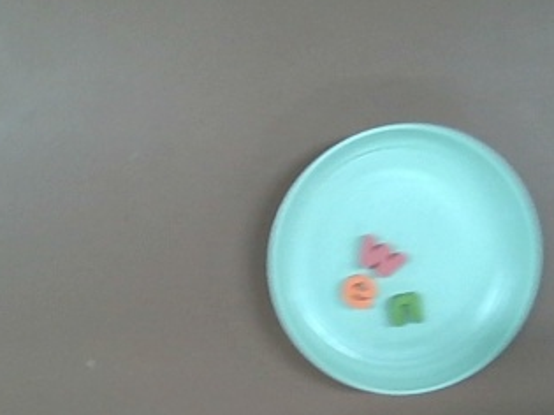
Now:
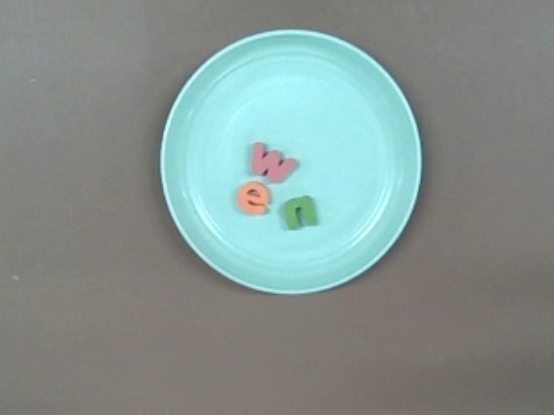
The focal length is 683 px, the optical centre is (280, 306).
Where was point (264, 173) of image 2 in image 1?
[372, 266]
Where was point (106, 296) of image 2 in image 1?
[189, 387]
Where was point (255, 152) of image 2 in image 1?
[365, 244]
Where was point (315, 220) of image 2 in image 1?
[421, 317]
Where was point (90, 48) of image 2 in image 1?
[199, 127]
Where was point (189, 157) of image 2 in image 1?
[296, 246]
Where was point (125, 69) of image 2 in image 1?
[234, 151]
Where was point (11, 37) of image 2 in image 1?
[116, 111]
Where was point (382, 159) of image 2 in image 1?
[494, 258]
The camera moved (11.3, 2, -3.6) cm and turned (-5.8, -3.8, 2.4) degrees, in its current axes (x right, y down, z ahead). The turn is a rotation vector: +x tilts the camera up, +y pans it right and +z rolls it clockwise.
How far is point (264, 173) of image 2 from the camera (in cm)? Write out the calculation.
Same point in image 1: (372, 266)
Lens distortion: small
Corrected for the turn = (372, 266) rotated by (5.8, 3.8, -2.4) degrees = (417, 190)
Disparity in x = 417 − 264 = 153 px
Pixels from centre = 417 − 280 = 137 px
Depth = (focal length × move right − pixels from centre × move ahead) / disparity = (683 × 11.3 − 137 × (-3.6)) / 153 = (7717.9 − (-493.2)) / 153 = 8211.1 / 153 = 53.7 cm
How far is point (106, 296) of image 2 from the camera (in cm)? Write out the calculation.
Same point in image 1: (189, 387)
Lens distortion: small
Corrected for the turn = (189, 387) rotated by (5.8, 3.8, -2.4) degrees = (237, 320)
Disparity in x = 237 − 106 = 131 px
Pixels from centre = 237 − 280 = -43 px
Depth = (focal length × move right − pixels from centre × move ahead) / disparity = (683 × 11.3 − (-43) × (-3.6)) / 131 = (7717.9 − 154.8) / 131 = 7563.1 / 131 = 57.7 cm
